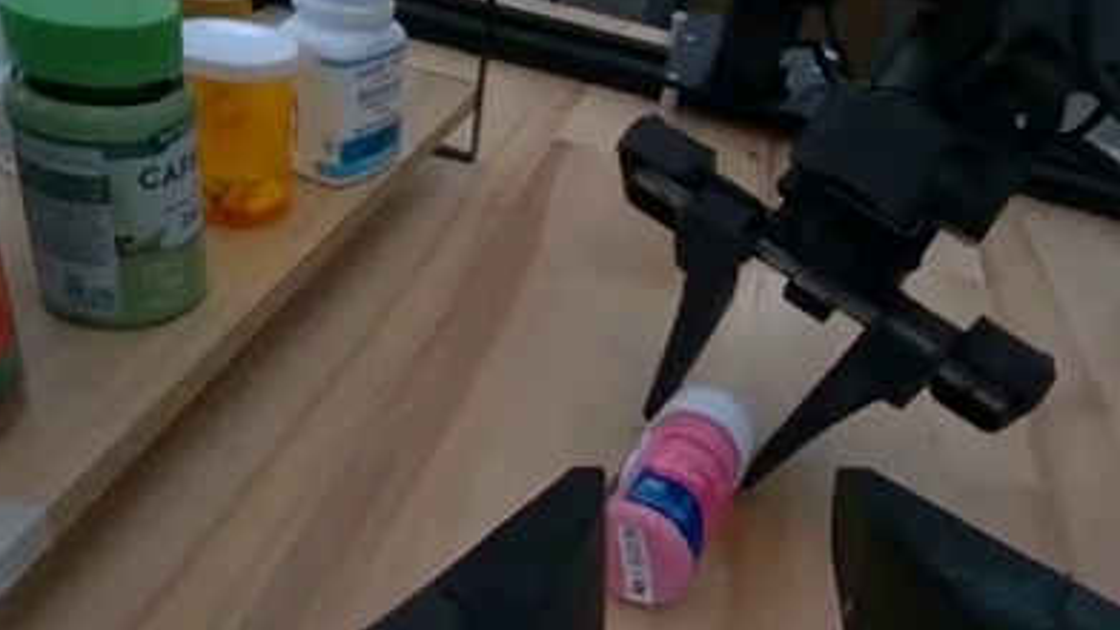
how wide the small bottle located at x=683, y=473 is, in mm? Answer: around 35 millimeters
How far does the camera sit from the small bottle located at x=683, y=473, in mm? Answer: around 295 millimeters
